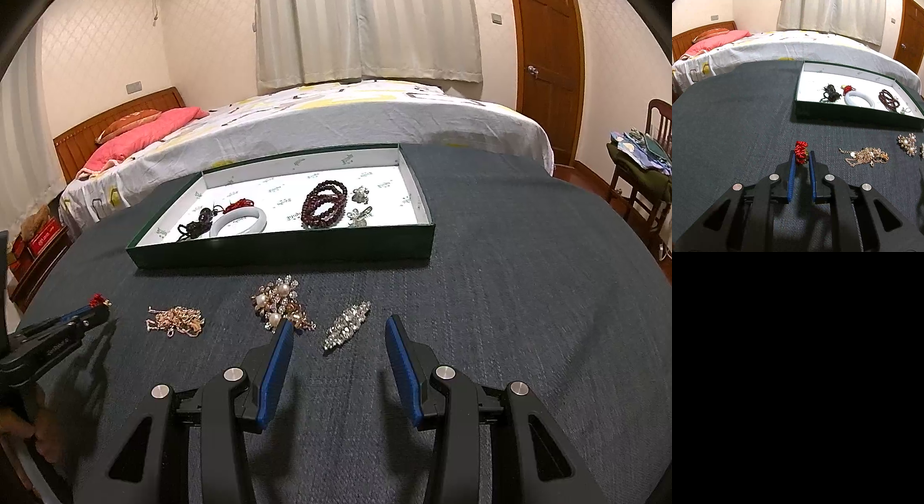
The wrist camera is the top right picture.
Q1. Tell me the distance between the camera and the red knotted ornament at (800, 152). Measure in inches. No need to be exact.
A1. 5 inches.

Q2. Pixel (766, 134) and the black ornament at (830, 94): which one is nearer to the camera?
A2. Pixel (766, 134).

Q3. How far from the camera would you say pixel (706, 169) is? Measure in inches. No need to be exact.
A3. 5 inches.

Q4. distance camera pixel (825, 161)
Measure in inches. No need to be exact.
A4. 6 inches.

Q5. I need to know which of pixel (802, 74) and pixel (789, 150) is farther from the camera.
A5. Pixel (802, 74).

